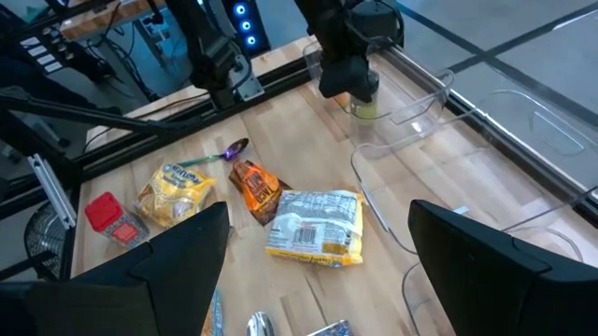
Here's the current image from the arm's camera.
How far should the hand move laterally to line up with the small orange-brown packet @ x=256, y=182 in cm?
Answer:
8.1 centimetres to the left, approximately.
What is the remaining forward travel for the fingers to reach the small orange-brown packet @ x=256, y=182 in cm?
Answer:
38.1 centimetres ahead.
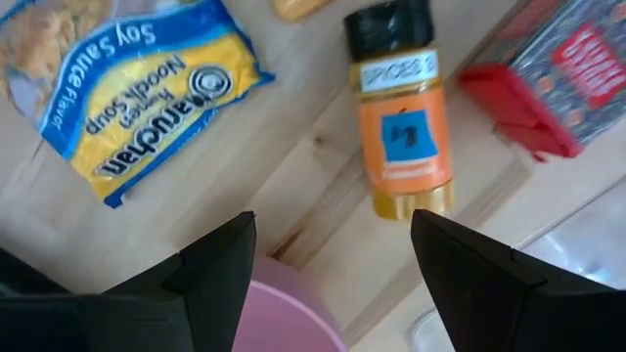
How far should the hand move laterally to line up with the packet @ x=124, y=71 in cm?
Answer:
10.7 centimetres to the left, approximately.
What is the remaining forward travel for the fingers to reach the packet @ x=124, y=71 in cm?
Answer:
7.6 centimetres ahead.
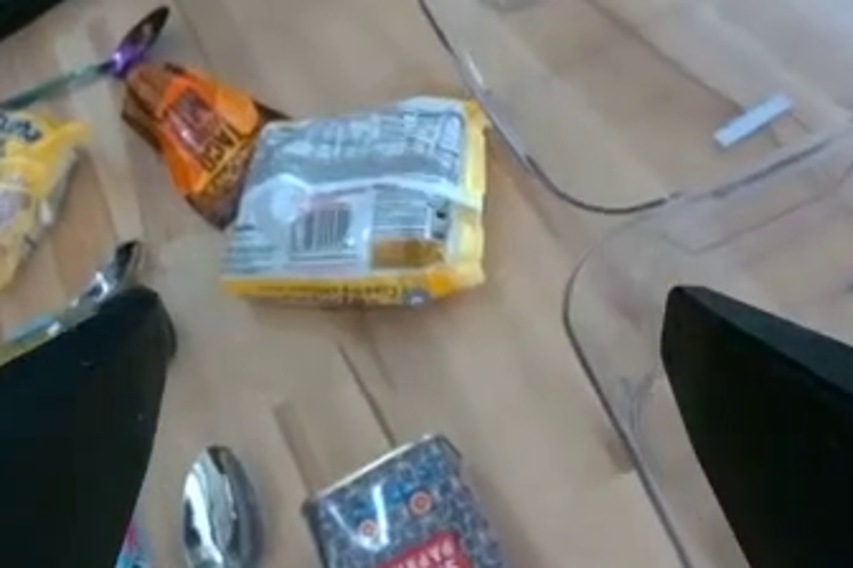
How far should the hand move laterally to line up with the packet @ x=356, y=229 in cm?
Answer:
1.1 centimetres to the left, approximately.
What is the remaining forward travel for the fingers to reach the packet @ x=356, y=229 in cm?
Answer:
26.8 centimetres ahead.
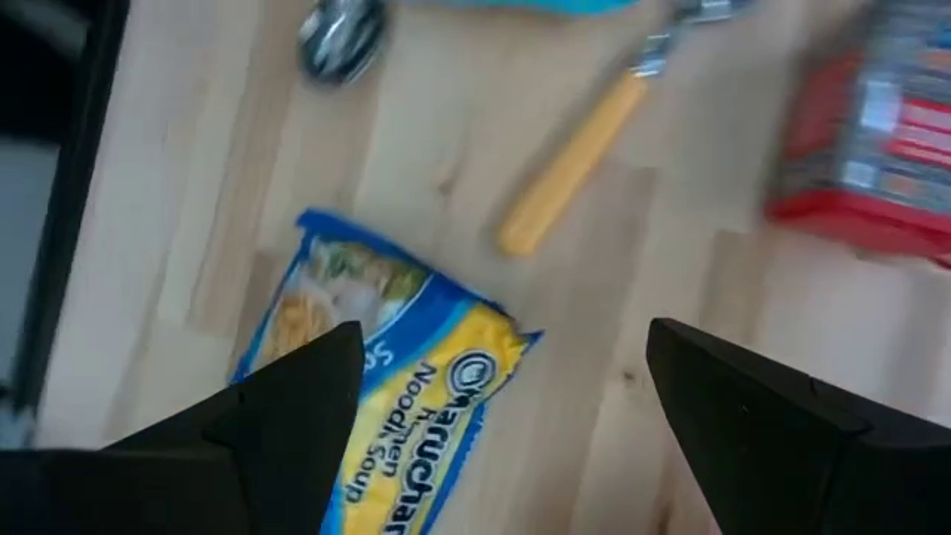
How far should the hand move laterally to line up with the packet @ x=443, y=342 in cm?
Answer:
2.3 centimetres to the left, approximately.
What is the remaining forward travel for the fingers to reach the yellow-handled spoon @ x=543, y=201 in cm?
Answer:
11.5 centimetres ahead.
